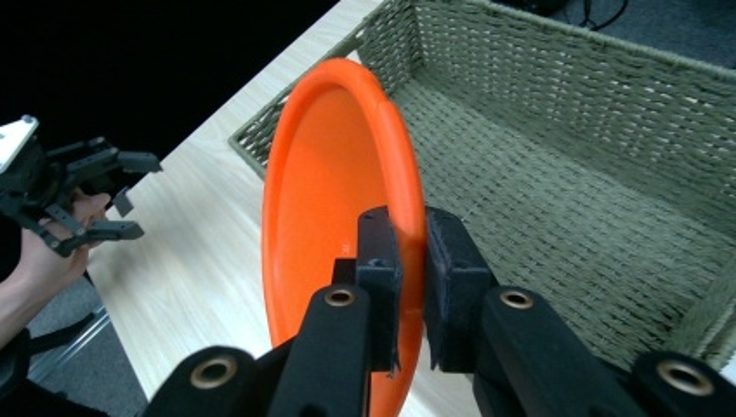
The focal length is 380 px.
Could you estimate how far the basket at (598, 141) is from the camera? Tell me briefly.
Looks like 372 millimetres.
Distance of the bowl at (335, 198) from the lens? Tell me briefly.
Estimated at 172 millimetres.
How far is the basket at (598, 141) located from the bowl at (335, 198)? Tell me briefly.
My estimate is 321 millimetres.
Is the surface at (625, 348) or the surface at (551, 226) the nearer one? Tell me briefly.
Closer: the surface at (625, 348)
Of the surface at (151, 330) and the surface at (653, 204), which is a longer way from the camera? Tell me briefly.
The surface at (151, 330) is further.
